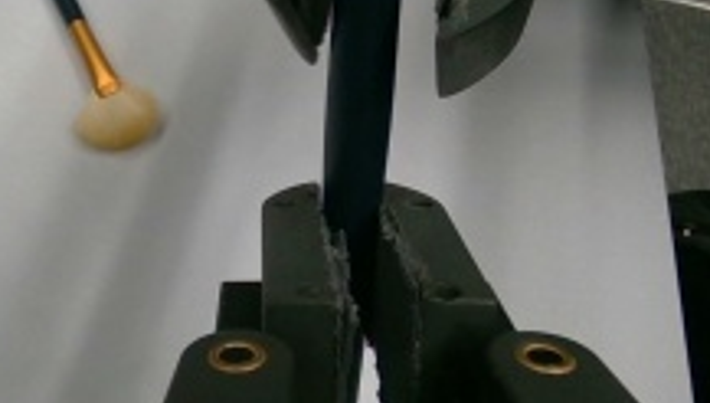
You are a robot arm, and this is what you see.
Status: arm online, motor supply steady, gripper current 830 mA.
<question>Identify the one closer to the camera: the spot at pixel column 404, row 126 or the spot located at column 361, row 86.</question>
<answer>The spot located at column 361, row 86</answer>
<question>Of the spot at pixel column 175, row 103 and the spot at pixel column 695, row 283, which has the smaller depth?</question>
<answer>The spot at pixel column 175, row 103</answer>
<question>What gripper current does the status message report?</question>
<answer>830 mA</answer>
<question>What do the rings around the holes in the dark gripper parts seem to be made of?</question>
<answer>They seem to be made of a brass-coloured metal.</answer>
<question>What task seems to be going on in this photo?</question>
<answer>Gripping a long dark object</answer>
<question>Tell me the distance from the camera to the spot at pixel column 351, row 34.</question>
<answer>0.091 meters</answer>
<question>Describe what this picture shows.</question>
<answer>A dark gripper holds a long, dark object above a pale surface, with a cream-coloured brush lying at the upper left.</answer>
